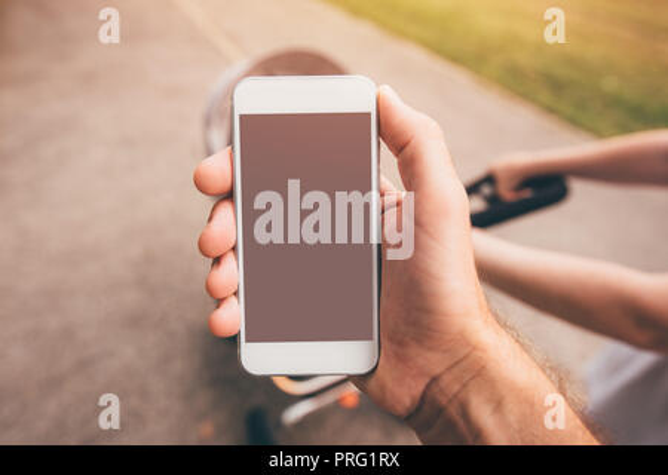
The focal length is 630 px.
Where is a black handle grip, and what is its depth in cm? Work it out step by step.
Position in the image: (518, 207)
Edges: (471, 214), (567, 187)
Span in pixels = sqrt((567 - 471)**2 + (214 - 187)**2) = 100 px
Actual span ~ 11.0 cm
Depth = focal length * actual span / span in pixels = 630 * 11.0 / 100 = 69.3 cm
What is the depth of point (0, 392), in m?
0.862
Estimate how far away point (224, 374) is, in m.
0.917
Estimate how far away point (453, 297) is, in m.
0.521
